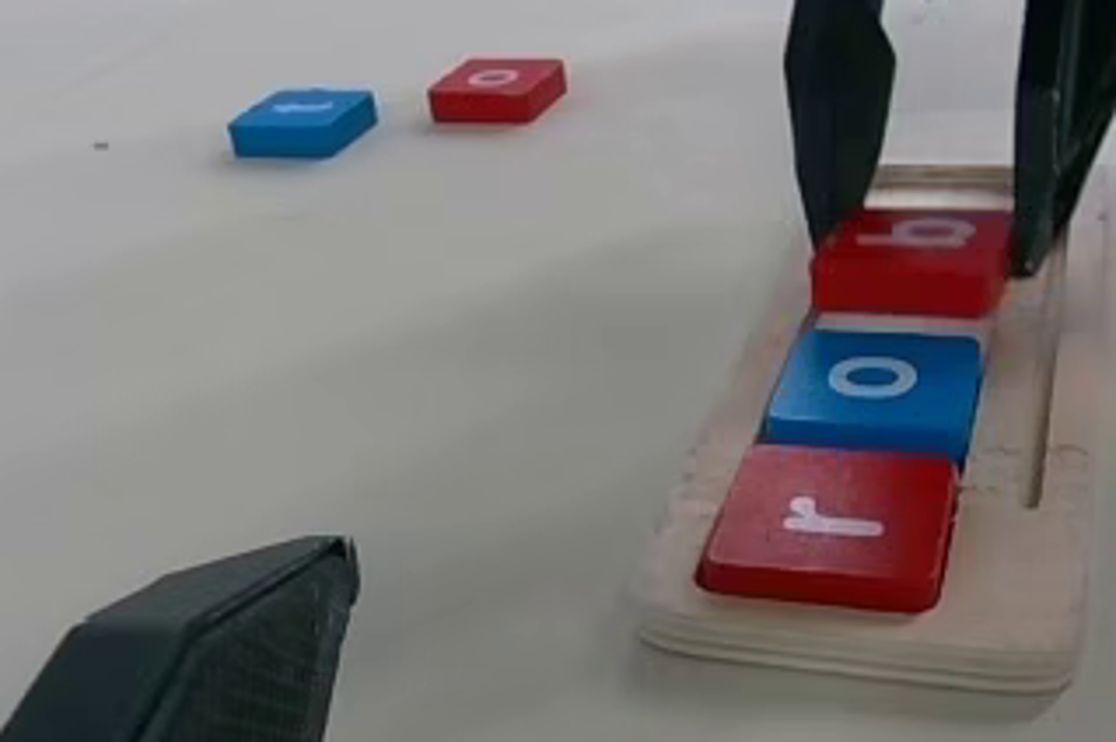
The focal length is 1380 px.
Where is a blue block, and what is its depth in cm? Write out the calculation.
Location: (900, 393)
Opposite edges: (783, 380), (974, 401)
Size in pixels = sqrt((974 - 783)**2 + (401 - 380)**2) = 192 px
Physical size ~ 2.9 cm
Depth = focal length * physical size / size in pixels = 1380 * 2.9 / 192 = 20.8 cm
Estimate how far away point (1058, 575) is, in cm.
17.3
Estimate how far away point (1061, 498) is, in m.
0.186
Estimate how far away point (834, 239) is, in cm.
24.4
